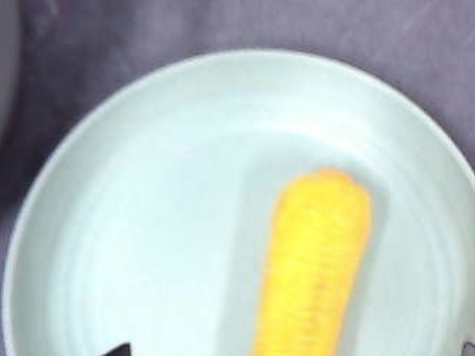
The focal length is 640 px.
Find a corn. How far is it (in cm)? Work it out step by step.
Location: (320, 224)
Opposite edges: (255, 336), (333, 354)
Size in the image = √((333 - 255)² + (354 - 336)²) = 80 px
True size ≈ 3.0 cm
Distance from the camera = focal length · true size / size in the image = 640 · 3.0 / 80 = 24.0 cm
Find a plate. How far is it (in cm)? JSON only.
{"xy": [140, 237], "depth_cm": 28.3}
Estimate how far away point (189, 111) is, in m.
0.284
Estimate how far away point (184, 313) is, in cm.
27.6
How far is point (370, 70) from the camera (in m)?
0.303
